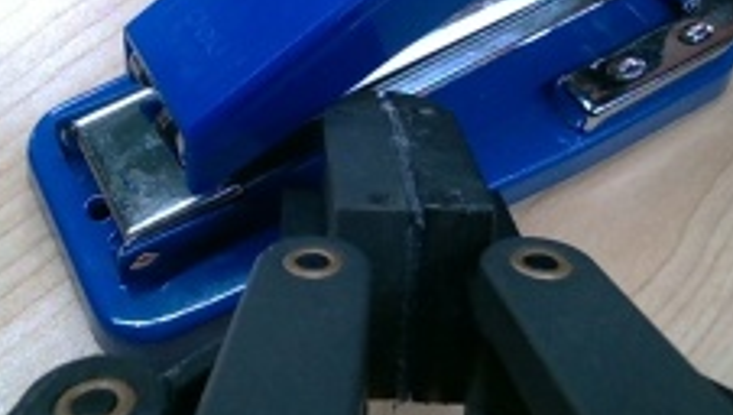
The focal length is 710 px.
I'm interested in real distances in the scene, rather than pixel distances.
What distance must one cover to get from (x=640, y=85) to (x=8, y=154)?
0.114 metres

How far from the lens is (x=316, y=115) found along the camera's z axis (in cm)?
8.9

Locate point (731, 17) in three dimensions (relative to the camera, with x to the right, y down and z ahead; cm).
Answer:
(6.8, -3.6, 13.4)

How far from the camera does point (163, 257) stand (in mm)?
102

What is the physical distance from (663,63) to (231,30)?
0.082 meters

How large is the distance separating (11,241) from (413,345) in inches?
3.20

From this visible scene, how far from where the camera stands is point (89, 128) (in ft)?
0.354

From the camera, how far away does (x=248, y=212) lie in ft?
0.334

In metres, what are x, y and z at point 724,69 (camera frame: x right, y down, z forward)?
(0.067, -0.026, 0.136)

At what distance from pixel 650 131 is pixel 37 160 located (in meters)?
0.111

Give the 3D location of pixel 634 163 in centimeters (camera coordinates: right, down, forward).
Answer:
(5.0, -0.9, 13.6)

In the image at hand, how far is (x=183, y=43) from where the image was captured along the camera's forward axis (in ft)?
0.280

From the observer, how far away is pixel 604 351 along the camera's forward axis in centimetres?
4.7

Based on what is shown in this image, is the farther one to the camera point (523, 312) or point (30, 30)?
point (30, 30)

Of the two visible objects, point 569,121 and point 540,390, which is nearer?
point 540,390

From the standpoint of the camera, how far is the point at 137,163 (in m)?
0.104

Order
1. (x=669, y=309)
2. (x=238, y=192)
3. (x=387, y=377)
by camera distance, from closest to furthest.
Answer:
1. (x=387, y=377)
2. (x=238, y=192)
3. (x=669, y=309)

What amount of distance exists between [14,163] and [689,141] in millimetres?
127

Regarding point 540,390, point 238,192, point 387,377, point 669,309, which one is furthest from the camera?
point 669,309

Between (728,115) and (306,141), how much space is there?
94 millimetres

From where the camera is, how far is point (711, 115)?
0.470 ft

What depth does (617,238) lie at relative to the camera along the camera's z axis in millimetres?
127

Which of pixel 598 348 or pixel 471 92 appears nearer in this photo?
pixel 598 348
